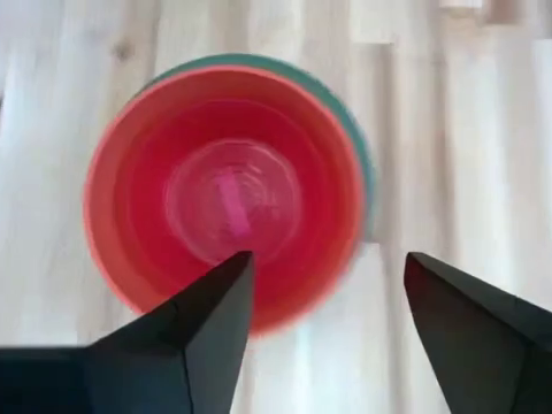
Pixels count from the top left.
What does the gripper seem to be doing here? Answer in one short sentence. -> It seems to be reaching for or releasing a round red container with its jaws open.
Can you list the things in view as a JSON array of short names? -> ["red round container", "teal-green round container", "black gripper jaws", "light wooden surface"]
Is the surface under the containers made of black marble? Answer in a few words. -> No, it's light wood.
Relative to pixel (238, 91), how far back does pixel (458, 61) sit? Reply in plain English. -> 107 mm behind.
I want the one farther from the camera, the small magenta bowl at pixel (231, 204) or pixel (314, 293). Reply in plain English. -> It would be the small magenta bowl at pixel (231, 204).
